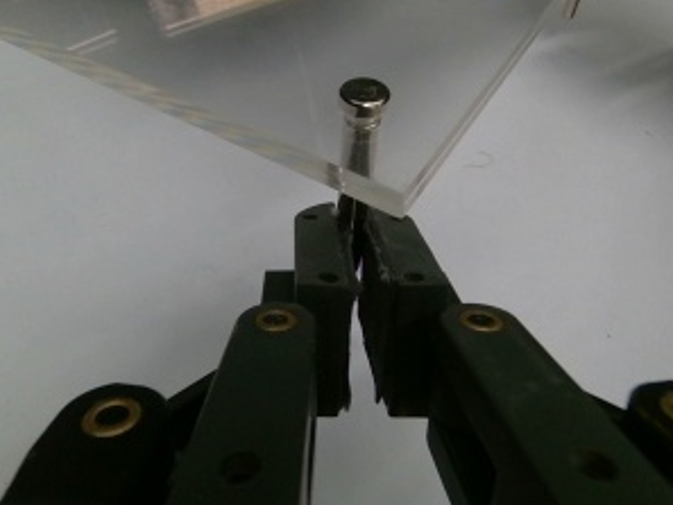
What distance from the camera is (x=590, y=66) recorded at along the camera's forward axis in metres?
0.257

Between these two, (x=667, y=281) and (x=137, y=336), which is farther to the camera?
(x=667, y=281)

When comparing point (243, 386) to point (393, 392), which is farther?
point (393, 392)

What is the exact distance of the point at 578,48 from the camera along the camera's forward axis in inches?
10.45

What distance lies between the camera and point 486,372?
2.48 inches

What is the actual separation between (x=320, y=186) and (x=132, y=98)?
75 mm

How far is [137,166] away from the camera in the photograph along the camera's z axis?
157mm

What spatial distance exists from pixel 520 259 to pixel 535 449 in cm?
13.0

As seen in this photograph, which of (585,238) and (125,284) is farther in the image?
(585,238)

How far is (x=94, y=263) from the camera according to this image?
0.135 metres

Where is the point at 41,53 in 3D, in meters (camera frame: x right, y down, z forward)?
(-0.107, -0.073, 0.173)

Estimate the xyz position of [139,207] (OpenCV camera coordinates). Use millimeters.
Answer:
(-61, -14, 148)

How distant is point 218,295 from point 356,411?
4.9 centimetres

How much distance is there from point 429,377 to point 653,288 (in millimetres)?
142

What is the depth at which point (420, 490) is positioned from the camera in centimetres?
12.3

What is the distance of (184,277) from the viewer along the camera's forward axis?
5.48 inches

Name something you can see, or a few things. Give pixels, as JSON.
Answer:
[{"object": "standoff pin", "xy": [361, 134]}]

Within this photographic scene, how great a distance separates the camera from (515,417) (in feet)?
0.182
